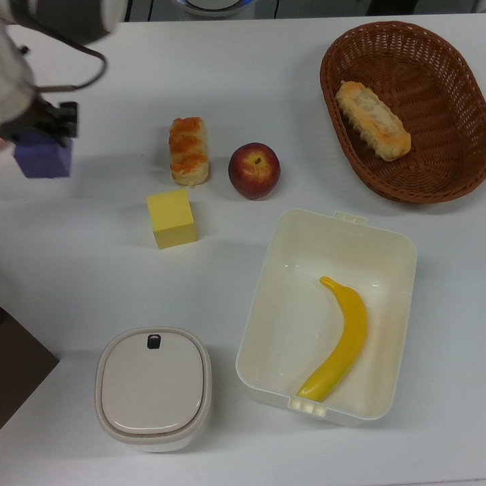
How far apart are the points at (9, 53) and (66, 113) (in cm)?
15.5
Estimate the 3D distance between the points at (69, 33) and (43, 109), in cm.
17.8
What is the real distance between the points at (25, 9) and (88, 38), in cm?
5.8
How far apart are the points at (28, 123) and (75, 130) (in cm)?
8.3
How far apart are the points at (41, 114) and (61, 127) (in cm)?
7.8
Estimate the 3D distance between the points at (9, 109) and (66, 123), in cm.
12.1
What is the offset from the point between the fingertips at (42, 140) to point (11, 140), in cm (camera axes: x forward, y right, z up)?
-3.9, -2.7, -0.6
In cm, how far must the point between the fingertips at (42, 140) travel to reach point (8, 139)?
5.5
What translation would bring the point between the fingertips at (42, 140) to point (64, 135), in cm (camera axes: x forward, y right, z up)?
-3.8, 4.2, 0.1
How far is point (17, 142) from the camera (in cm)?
80.3
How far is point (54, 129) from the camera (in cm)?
76.8
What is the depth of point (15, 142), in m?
0.799
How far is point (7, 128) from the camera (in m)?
0.680
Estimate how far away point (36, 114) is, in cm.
69.1
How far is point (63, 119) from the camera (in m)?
0.742
